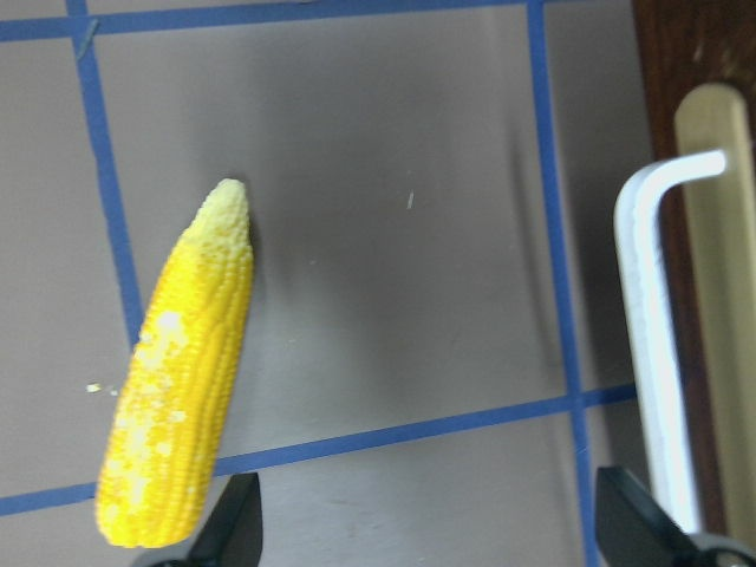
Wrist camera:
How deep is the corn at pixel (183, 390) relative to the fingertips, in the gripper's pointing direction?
about 9.5 centimetres
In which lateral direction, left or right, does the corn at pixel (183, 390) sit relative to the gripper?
left
